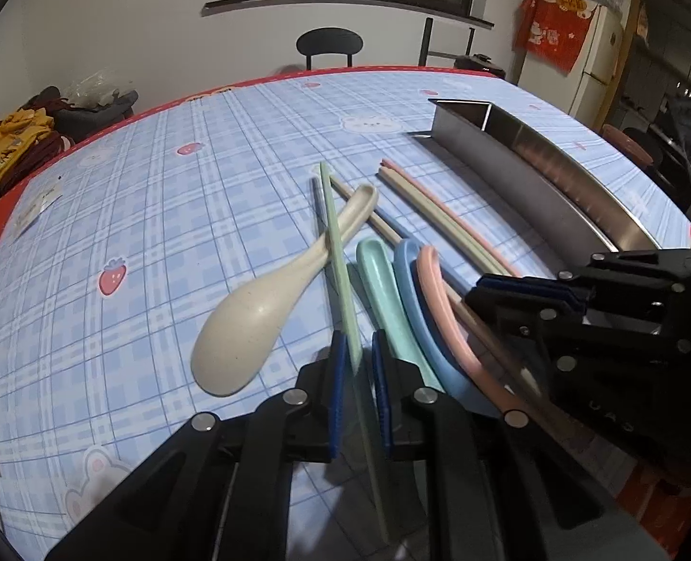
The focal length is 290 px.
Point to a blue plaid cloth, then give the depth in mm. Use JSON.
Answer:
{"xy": [167, 230], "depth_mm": 175}

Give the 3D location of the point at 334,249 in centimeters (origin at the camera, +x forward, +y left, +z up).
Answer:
(15.6, 0.6, 1.6)

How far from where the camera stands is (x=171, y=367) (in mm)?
121

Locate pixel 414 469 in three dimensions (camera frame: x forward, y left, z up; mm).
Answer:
(95, -26, -74)

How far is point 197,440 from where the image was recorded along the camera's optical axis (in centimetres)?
6.0

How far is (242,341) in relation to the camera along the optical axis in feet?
0.385

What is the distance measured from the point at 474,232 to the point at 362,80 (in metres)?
0.366

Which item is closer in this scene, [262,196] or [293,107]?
[262,196]

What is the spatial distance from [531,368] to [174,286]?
197 mm

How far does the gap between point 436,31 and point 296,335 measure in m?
1.693

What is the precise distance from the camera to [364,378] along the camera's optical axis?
11.9 cm

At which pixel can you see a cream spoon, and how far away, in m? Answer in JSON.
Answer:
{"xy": [257, 316], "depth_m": 0.123}

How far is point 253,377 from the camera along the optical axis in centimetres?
12.1

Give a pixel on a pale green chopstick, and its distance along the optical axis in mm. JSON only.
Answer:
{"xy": [336, 249], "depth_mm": 156}

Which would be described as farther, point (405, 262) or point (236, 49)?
point (236, 49)

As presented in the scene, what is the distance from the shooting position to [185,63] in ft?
2.456

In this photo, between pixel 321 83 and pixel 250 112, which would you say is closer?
pixel 250 112

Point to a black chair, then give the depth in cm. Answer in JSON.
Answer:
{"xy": [329, 46], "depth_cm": 82.4}

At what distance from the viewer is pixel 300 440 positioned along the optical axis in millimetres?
67

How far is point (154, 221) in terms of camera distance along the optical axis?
181mm

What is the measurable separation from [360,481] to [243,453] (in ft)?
0.210
